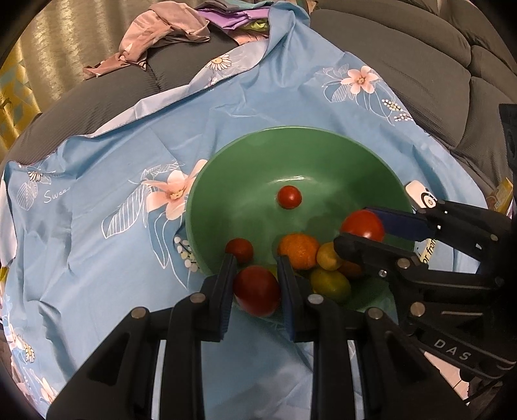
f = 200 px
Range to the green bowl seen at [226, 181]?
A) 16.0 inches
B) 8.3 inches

B) 8.3 inches

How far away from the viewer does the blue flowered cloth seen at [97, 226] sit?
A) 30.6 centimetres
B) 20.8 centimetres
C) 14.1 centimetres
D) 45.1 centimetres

B) 20.8 centimetres

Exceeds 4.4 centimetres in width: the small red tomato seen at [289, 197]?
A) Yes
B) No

B) No

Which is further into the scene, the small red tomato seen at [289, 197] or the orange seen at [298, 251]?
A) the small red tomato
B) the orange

A) the small red tomato

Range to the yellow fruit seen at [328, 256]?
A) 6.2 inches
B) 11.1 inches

A) 6.2 inches

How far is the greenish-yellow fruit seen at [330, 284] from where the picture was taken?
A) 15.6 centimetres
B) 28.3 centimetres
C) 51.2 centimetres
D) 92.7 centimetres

A) 15.6 centimetres

